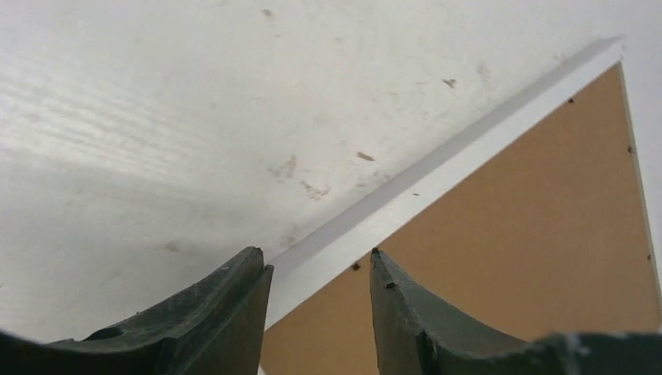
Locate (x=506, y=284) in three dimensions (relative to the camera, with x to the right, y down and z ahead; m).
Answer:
(0.132, 0.073, 0.306)

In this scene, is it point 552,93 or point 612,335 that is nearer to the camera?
point 612,335

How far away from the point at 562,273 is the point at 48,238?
14.45 inches

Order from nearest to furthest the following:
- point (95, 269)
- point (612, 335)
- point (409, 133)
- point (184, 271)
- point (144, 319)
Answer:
point (612, 335), point (144, 319), point (95, 269), point (184, 271), point (409, 133)

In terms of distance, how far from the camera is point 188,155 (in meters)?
0.201

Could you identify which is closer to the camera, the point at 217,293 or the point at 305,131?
the point at 217,293

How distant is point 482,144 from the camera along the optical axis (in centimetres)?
28.8

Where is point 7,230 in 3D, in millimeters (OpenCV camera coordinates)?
(-129, 17, 163)

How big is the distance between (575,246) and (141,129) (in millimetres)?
354

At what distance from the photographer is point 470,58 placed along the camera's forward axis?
30.8 cm

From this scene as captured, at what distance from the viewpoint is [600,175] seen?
0.377 m

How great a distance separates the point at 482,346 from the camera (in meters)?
0.065

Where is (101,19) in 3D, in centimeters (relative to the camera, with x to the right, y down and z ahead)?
(-9.9, -7.2, 18.1)

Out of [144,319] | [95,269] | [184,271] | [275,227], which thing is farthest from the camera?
[275,227]

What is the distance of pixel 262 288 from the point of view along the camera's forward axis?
137mm

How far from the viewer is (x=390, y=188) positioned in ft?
0.862

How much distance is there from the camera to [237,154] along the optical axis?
0.702ft

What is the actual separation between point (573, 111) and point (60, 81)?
0.362 meters

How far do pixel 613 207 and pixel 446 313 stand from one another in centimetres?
39.6

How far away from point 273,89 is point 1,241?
5.48 inches

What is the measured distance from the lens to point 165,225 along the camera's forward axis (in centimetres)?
19.5

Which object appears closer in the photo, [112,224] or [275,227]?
[112,224]
